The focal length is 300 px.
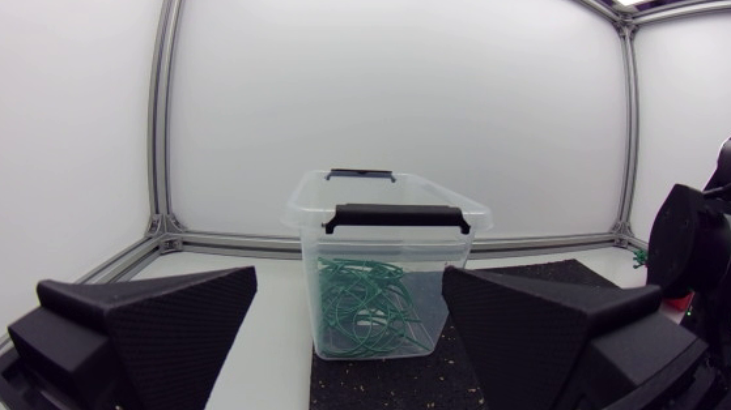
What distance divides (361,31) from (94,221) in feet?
2.104

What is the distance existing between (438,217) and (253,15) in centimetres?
59.6

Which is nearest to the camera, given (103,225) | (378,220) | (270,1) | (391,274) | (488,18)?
(378,220)

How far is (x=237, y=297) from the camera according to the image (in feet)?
0.289

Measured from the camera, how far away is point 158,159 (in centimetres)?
52.2

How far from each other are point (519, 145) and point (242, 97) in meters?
0.652

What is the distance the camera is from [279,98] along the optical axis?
1.872 feet

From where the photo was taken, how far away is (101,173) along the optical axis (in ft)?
1.182

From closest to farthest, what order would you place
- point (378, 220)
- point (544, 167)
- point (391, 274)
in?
point (378, 220) → point (391, 274) → point (544, 167)

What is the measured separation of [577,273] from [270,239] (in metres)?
0.672

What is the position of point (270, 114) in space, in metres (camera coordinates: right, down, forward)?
(-0.198, -0.189, 0.575)

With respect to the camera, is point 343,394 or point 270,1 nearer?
point 343,394

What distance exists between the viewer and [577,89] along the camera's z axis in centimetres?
63.4

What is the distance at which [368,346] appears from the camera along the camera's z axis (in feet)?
0.946

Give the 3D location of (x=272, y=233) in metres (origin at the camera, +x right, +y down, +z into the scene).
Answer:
(-0.204, 0.063, 0.629)

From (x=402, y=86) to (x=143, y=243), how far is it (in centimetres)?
64.1

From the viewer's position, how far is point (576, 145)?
66.9 centimetres

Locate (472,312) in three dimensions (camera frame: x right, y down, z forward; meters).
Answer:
(0.033, 0.033, 0.083)

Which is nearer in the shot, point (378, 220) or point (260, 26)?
point (378, 220)

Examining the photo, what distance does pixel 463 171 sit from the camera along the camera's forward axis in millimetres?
647

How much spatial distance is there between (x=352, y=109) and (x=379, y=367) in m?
0.486

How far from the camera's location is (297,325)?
371mm
